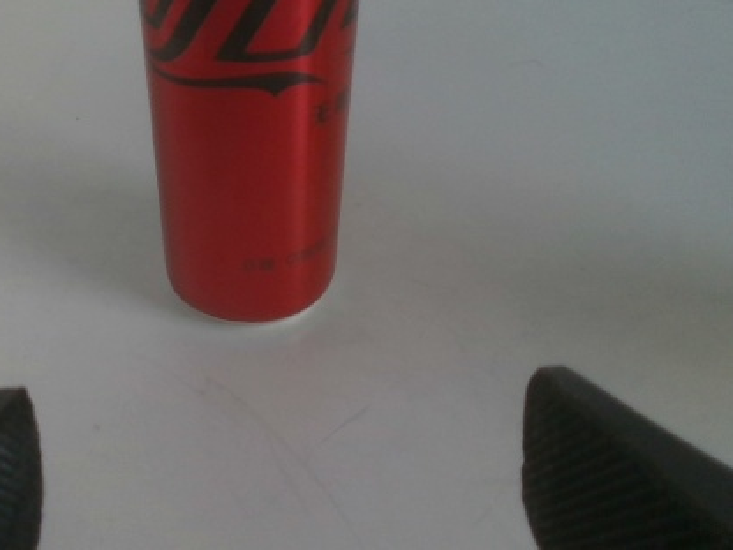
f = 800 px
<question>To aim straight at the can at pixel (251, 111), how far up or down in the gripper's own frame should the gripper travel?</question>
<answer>up: 3.1 cm</answer>
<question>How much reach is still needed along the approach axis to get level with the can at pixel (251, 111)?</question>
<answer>approximately 8.8 cm</answer>
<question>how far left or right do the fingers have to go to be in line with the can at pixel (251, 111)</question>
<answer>left: 0.6 cm</answer>
